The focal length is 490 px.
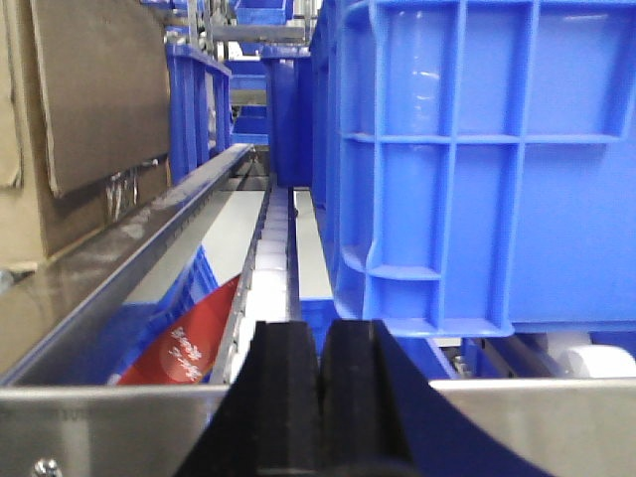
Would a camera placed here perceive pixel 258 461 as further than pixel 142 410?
No

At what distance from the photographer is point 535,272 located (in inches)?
8.77

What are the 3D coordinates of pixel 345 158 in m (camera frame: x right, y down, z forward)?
(0.013, -0.030, 0.229)

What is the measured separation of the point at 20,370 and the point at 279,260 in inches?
8.17

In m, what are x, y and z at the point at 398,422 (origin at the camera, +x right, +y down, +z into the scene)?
(0.012, 0.029, 0.072)

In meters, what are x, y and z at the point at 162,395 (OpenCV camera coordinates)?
(-0.048, 0.053, 0.152)

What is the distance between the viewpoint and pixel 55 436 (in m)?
0.148

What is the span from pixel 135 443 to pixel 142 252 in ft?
0.566

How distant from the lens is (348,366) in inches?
3.59

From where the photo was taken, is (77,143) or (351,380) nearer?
(351,380)

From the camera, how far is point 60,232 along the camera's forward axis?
0.305 meters

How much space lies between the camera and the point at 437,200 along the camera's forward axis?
8.11 inches

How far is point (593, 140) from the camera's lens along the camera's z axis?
0.200 m

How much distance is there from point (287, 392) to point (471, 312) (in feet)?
0.520

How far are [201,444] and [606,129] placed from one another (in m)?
0.201

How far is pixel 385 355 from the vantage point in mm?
92

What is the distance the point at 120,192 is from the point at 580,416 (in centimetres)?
37.2

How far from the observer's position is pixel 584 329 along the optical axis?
0.757ft

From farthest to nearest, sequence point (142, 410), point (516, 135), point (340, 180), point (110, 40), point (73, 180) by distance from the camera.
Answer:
point (110, 40), point (73, 180), point (340, 180), point (516, 135), point (142, 410)

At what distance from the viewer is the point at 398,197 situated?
206 millimetres

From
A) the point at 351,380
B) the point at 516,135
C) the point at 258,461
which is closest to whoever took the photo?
the point at 258,461

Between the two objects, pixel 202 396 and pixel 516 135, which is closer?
pixel 202 396

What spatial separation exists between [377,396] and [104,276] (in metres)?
0.213
